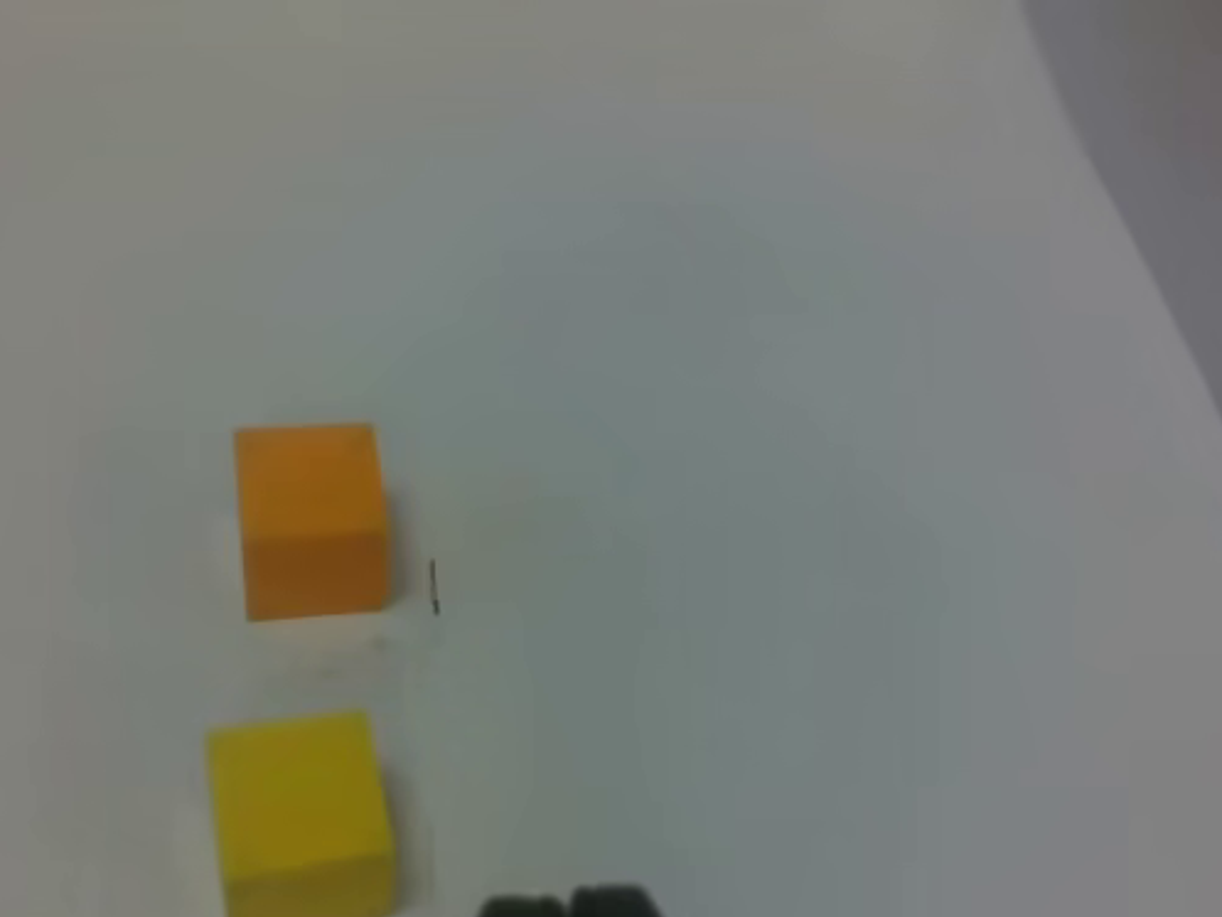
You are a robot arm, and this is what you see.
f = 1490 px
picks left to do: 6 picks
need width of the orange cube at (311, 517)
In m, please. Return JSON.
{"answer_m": 0.04}
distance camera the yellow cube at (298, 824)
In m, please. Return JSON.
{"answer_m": 0.36}
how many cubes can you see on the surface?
two cubes
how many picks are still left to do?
there are 6 picks left to do.
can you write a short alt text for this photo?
an orange cube and a yellow cube sit on a pale surface, seen from above.
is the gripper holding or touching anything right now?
no, the gripper doesn't seem to be holding or touching anything.
